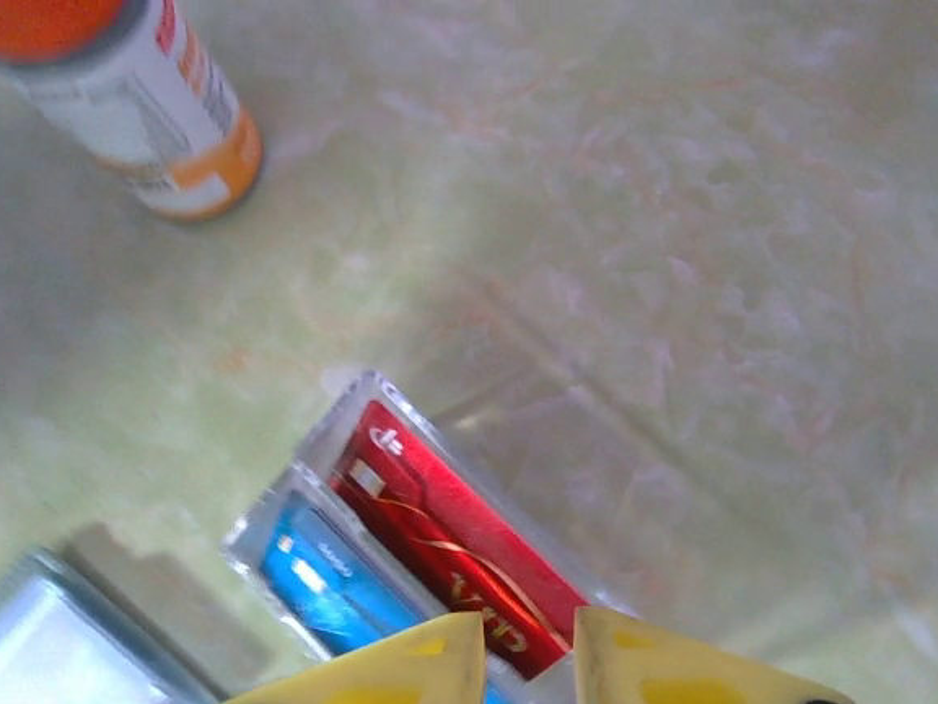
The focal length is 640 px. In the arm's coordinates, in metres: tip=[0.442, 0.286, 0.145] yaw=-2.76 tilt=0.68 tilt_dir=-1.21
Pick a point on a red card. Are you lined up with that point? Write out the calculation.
Red card: at (448, 548)
Going straight down, the gripper lands at: (526, 599)
Gap right in the image ≈ -0.021 m
Gap up in the image ≈ 0.014 m
Image right, in the arm's axes = (cos(yaw), sin(yaw)) = (cos(-2.76), sin(-2.76)) = (-0.928, -0.372)
Image up, in the arm's axes = (-sin(yaw), cos(yaw)) = (0.372, -0.928)
Move = gap right × image right + gap up × image up = -0.021 × (-0.928, -0.372) + 0.014 × (0.372, -0.928) = (0.025, -0.005) m
New position = tip + move = (0.442, 0.286) + (0.025, -0.005) = (0.467, 0.281) m
Distance to move = √(0.025² + (-0.005)²) = 0.025 m
Lined up (within 0.02 m)? 0.025 ≥ 0.02, so no
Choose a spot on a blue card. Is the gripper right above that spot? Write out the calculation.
Blue card: at (326, 587)
Going straight down, the gripper lands at: (526, 599)
Gap right in the image ≈ -0.059 m
Gap up in the image ≈ 0.003 m
Image right, in the arm's axes = (cos(yaw), sin(yaw)) = (cos(-2.76), sin(-2.76)) = (-0.928, -0.372)
Image up, in the arm's axes = (-sin(yaw), cos(yaw)) = (0.372, -0.928)
Move = gap right × image right + gap up × image up = -0.059 × (-0.928, -0.372) + 0.003 × (0.372, -0.928) = (0.056, 0.019) m
New position = tip + move = (0.442, 0.286) + (0.056, 0.019) = (0.498, 0.305) m
Distance to move = √(0.056² + 0.019²) = 0.059 m
Lined up (within 0.02 m)? 0.059 ≥ 0.02, so no
